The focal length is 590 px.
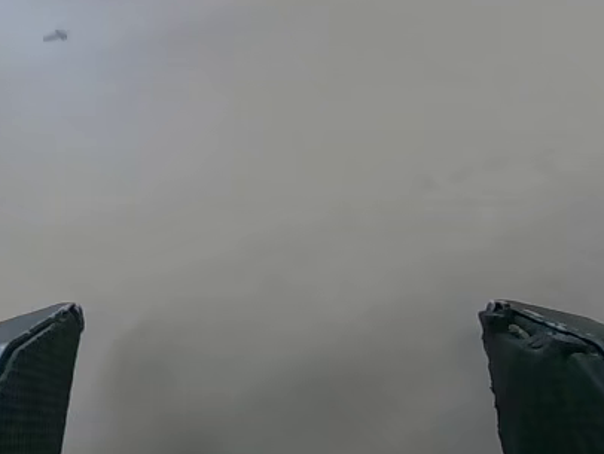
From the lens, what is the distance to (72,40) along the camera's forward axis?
186mm

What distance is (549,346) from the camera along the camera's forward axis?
0.083 m

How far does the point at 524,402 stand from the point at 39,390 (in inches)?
2.73

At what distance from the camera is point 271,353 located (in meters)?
0.111

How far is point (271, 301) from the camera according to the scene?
0.391ft

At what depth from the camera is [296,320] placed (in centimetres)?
11.6

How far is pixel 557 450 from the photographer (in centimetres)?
7.8

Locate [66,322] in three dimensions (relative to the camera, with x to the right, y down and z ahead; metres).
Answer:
(-0.038, 0.015, 0.090)

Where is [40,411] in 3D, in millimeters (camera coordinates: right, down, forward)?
(-36, 26, 77)

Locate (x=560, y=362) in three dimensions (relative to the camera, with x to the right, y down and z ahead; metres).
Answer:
(0.033, 0.018, 0.080)

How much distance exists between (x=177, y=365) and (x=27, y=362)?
38 mm

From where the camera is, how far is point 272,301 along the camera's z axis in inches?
4.70

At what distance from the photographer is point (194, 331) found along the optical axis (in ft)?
0.370

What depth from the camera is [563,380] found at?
7.9cm
